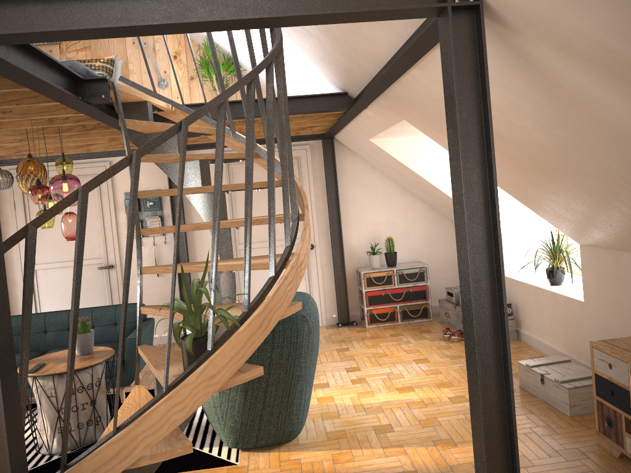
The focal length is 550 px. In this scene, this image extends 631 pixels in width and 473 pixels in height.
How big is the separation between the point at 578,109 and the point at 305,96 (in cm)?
246

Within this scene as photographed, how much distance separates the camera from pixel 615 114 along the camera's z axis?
2.27m

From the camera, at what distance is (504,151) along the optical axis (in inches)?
138

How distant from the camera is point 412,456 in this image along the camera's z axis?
134 inches

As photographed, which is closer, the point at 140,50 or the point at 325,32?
the point at 325,32

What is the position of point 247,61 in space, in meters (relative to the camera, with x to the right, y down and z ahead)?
(-0.73, -1.63, 5.88)

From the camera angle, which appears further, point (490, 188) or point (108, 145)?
point (108, 145)

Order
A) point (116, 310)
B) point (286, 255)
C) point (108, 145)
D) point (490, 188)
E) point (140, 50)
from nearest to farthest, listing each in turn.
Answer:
point (490, 188), point (286, 255), point (116, 310), point (108, 145), point (140, 50)

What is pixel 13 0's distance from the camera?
199cm

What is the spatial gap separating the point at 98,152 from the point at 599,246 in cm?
542

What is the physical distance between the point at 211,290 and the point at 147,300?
4599mm

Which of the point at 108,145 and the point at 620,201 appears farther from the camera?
the point at 108,145

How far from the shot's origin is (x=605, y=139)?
252cm

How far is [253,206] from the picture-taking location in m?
6.83

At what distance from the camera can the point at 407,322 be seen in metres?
6.66

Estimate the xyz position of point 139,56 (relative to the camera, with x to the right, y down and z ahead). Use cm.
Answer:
(-214, -191, 663)

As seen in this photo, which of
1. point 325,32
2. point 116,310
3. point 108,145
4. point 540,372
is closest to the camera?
point 325,32

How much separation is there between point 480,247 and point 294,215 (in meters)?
1.29

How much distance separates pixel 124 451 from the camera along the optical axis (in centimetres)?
224

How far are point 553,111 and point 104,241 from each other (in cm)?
555

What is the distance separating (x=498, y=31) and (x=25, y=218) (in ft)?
20.0

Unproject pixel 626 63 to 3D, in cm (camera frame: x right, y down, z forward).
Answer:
(110, -53, 192)

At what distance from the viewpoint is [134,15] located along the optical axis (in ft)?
6.66
